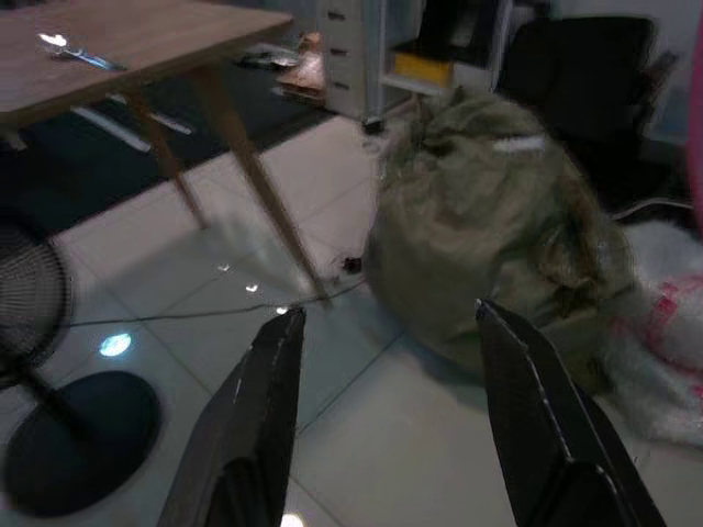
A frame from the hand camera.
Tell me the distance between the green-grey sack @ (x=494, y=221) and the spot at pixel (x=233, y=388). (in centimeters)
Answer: About 73.2 cm
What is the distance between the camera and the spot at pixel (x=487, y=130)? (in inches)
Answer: About 34.1 in
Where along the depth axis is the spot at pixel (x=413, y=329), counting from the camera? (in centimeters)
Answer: About 92.5 cm
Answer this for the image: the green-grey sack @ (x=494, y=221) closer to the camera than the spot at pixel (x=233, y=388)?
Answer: No
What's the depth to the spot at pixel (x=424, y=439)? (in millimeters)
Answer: About 887 mm
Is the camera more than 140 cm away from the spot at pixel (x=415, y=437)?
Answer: No
